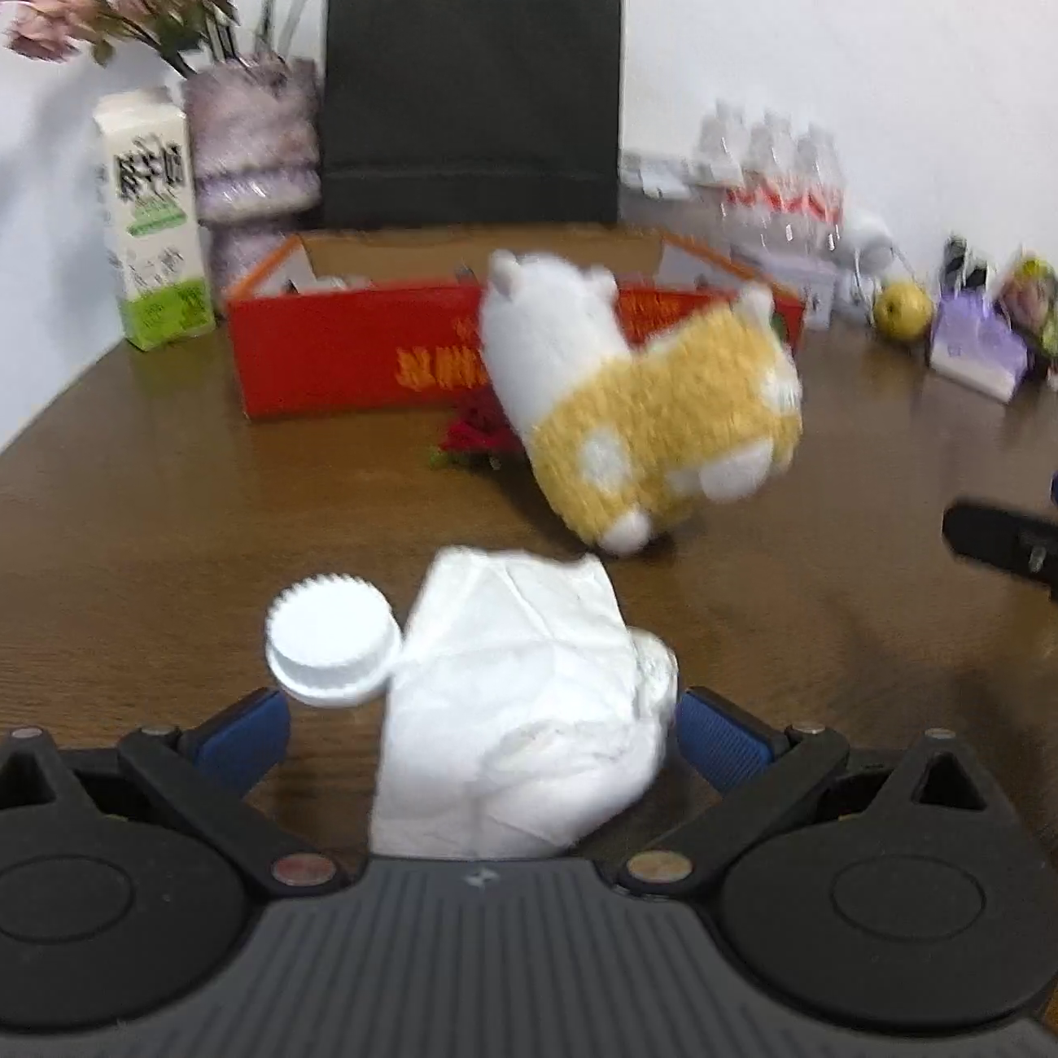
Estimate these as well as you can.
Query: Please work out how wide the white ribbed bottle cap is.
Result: 4.0cm, roughly.
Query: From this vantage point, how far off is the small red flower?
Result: Roughly 26.4cm.
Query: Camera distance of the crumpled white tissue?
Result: The camera is 14.0cm from the crumpled white tissue.
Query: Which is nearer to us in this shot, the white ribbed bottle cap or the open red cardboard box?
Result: It looks like the white ribbed bottle cap is nearer.
